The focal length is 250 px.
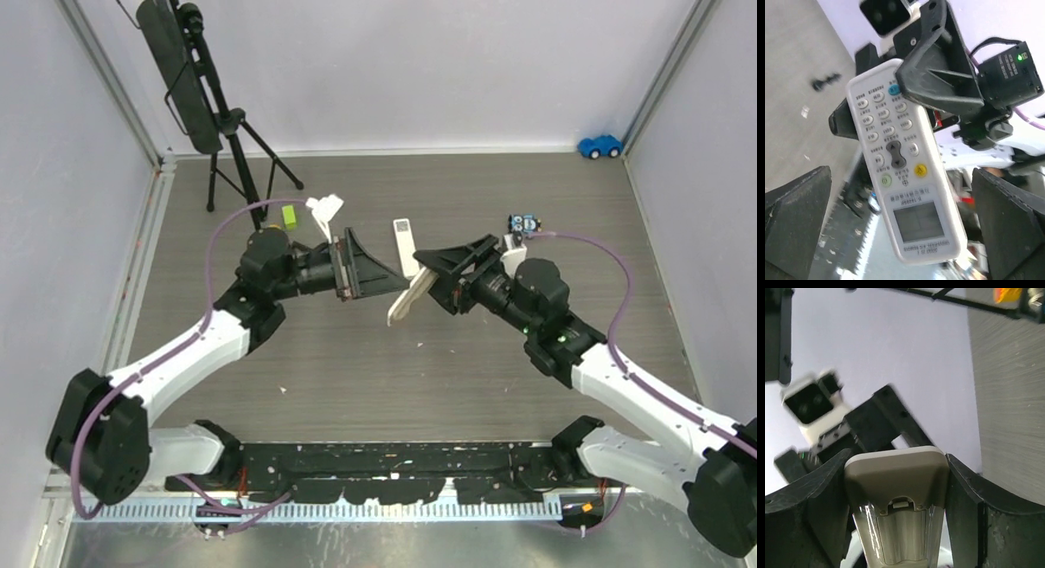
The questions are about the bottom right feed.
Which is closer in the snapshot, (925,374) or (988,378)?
(988,378)

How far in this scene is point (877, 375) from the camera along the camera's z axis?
2.535ft

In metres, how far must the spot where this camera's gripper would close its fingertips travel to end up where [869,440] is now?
0.106

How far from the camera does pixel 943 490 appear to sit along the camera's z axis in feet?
0.396

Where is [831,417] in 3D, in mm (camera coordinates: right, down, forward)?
(-80, -11, 276)

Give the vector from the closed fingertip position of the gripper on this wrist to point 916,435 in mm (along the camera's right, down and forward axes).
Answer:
(14, -11, 72)

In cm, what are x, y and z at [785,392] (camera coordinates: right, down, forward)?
(-11.8, -3.5, 24.8)

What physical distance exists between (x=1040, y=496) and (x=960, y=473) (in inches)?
16.97

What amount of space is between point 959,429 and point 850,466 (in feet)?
2.362

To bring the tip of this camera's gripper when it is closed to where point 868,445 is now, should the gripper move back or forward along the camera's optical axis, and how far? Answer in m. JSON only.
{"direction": "forward", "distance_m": 0.099}

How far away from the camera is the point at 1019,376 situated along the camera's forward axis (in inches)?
18.84

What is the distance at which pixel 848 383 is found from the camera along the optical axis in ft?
2.522

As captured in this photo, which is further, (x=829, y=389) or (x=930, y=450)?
(x=829, y=389)

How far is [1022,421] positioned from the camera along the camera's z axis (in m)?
0.490

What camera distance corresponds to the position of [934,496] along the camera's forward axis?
0.122m

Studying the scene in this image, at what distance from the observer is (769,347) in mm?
421

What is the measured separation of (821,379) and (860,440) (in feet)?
0.247

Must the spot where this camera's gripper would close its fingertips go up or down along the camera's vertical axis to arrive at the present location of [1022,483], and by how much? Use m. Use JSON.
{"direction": "down", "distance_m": 0.098}

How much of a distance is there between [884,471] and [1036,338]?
0.411 metres

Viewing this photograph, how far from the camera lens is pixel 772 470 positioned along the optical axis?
2.489ft

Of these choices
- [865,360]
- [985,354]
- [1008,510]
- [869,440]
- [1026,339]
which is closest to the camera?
[1008,510]

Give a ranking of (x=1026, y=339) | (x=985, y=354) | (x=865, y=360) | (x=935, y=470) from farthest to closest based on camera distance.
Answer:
(x=865, y=360)
(x=985, y=354)
(x=1026, y=339)
(x=935, y=470)

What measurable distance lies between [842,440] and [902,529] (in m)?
0.146

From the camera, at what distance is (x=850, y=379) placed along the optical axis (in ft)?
2.521

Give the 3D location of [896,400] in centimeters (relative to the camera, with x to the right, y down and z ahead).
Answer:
(-0.8, -2.7, 24.9)

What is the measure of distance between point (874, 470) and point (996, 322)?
53.7 cm

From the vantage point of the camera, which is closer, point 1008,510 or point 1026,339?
point 1008,510
